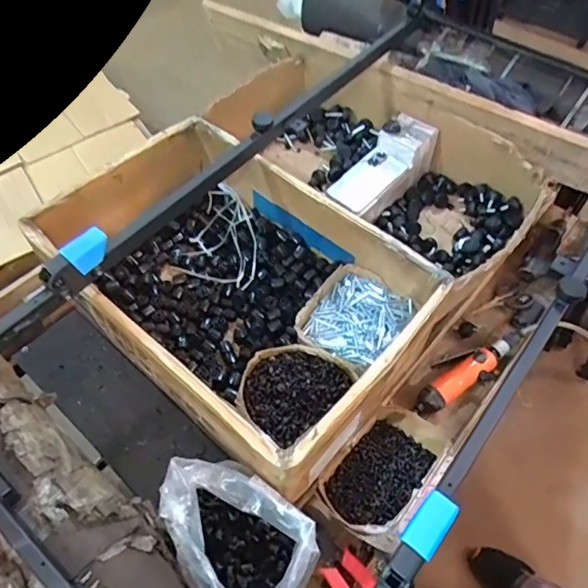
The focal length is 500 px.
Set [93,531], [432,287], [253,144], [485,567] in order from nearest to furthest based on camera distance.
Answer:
1. [93,531]
2. [432,287]
3. [253,144]
4. [485,567]

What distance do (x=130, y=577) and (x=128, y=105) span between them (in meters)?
2.001

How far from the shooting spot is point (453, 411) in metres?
0.776

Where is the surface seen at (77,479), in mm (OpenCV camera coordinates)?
(-226, 194, 523)

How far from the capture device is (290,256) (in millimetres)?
849

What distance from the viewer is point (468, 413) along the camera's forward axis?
0.796 m

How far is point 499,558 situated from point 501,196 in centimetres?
86.9

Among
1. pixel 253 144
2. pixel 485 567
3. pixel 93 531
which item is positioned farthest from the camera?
pixel 485 567

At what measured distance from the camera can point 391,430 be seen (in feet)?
2.385

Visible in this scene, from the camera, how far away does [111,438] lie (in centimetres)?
73.1

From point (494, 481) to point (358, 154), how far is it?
3.193 ft

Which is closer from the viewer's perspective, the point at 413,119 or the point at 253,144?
the point at 253,144

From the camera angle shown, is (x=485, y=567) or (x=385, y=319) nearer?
(x=385, y=319)

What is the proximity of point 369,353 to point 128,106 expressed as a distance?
5.937ft

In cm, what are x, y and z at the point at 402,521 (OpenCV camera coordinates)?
(13.0, 27.2, 59.9)

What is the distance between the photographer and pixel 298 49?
1.055m

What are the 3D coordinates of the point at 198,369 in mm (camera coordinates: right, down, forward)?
(-146, 115, 765)

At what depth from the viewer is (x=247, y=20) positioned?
1.072 metres

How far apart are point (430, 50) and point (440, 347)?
61.5 cm

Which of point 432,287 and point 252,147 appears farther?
point 252,147

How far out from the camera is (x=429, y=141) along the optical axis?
37.36 inches

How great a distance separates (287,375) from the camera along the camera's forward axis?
702mm

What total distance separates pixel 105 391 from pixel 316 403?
13.12 inches
